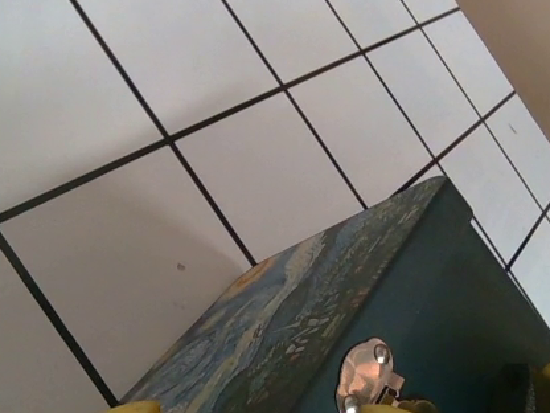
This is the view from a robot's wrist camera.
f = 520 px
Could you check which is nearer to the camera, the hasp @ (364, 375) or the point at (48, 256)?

hasp @ (364, 375)

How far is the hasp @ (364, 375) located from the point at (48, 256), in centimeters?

15.4

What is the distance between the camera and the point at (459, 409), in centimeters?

13.7

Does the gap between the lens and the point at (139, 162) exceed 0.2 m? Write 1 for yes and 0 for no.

1

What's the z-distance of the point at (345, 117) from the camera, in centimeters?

36.7

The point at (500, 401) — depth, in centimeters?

14.1

